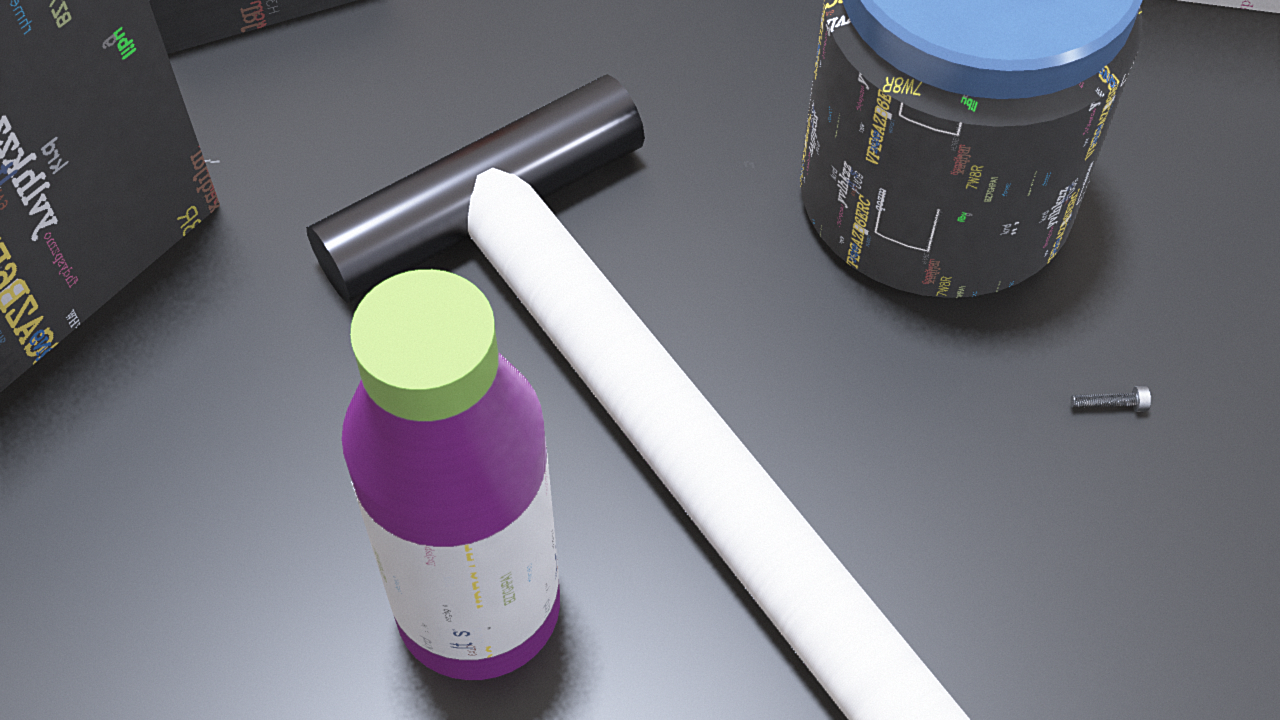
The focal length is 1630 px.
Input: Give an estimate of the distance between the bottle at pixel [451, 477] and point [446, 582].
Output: 0.045 metres
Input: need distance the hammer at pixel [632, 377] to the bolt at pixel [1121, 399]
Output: 0.148 metres
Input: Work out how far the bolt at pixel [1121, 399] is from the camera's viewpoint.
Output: 0.491 metres
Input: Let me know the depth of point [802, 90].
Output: 0.563 metres
